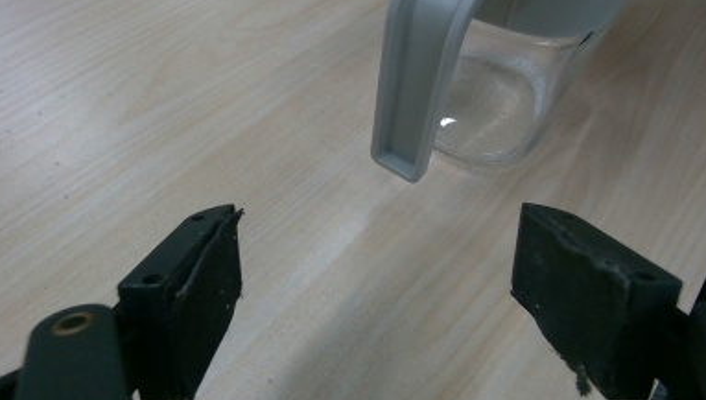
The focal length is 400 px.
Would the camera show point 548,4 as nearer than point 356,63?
Yes

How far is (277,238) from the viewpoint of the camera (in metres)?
0.16

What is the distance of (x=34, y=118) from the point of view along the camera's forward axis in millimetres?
199

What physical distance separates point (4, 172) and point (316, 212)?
147 millimetres

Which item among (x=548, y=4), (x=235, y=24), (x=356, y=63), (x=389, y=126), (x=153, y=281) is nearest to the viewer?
(x=153, y=281)

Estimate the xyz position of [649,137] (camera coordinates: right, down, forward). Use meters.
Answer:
(0.143, -0.030, 0.193)

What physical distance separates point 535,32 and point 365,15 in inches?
5.85

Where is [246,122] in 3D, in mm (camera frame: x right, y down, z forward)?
(-53, -39, 198)

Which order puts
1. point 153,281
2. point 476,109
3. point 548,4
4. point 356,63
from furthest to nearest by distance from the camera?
point 356,63
point 476,109
point 548,4
point 153,281

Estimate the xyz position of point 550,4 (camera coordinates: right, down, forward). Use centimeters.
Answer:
(5.7, -5.7, 11.6)

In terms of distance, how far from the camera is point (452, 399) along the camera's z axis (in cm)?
13.1

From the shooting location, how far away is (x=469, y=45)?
9.09 inches

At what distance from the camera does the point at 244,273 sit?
0.15 meters

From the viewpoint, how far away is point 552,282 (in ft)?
0.29

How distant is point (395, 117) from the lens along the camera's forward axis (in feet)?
0.45

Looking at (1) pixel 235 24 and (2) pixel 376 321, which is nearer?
(2) pixel 376 321

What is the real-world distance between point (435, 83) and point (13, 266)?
0.571ft

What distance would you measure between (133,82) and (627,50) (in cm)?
27.8

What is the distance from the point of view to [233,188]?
0.579 ft

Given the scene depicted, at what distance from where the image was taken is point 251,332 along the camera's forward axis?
14.3 centimetres

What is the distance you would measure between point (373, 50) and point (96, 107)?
0.15 meters

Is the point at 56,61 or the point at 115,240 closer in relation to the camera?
the point at 115,240

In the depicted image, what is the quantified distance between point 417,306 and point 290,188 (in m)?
0.07
